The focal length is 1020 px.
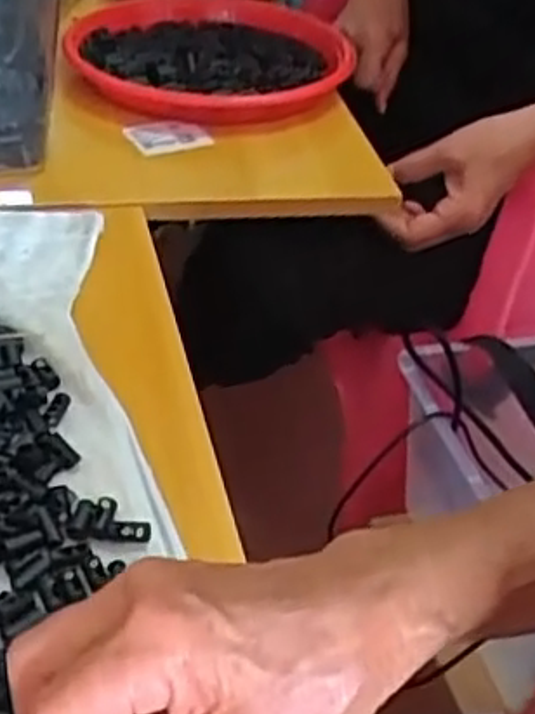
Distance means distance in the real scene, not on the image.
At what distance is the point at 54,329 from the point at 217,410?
44.7cm

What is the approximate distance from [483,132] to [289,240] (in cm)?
15.9

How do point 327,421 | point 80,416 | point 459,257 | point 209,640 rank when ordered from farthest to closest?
point 327,421 > point 459,257 > point 80,416 > point 209,640

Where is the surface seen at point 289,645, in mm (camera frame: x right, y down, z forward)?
(6, 86, 303)

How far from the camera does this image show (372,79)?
37.83 inches

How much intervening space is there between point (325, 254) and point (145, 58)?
242 mm

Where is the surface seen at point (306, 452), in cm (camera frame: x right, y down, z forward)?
(3.9, 9.8, 104.5)

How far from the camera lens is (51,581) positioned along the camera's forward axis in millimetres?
416

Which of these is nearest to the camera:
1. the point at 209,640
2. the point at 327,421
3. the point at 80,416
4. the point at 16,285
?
the point at 209,640

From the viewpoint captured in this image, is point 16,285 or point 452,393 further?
point 452,393

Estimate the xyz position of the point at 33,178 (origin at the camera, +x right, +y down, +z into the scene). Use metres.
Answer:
(-0.164, -0.125, 0.706)

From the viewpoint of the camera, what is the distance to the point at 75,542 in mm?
430

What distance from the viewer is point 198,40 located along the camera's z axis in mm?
889

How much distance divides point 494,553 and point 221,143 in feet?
1.614

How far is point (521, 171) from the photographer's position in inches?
30.05

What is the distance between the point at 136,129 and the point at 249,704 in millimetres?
559

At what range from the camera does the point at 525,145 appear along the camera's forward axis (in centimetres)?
75.1

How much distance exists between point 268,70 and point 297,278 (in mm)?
195

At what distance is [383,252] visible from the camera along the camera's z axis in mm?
798

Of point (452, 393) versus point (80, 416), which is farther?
point (452, 393)

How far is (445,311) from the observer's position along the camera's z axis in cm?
86.4

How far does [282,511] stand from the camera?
1071mm

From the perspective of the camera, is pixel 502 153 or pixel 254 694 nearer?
pixel 254 694
